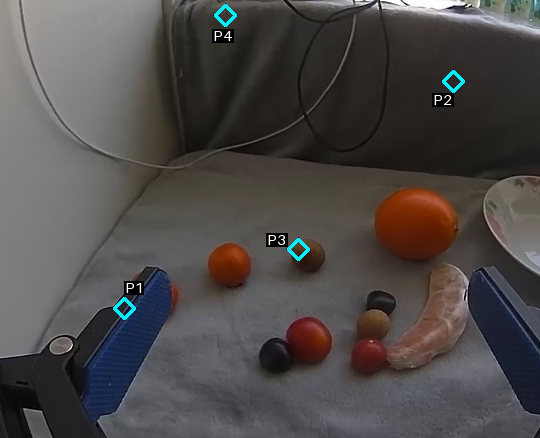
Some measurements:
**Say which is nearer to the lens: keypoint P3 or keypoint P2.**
keypoint P3

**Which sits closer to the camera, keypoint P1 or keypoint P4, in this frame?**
keypoint P1

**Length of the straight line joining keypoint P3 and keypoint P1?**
approx. 0.221 m

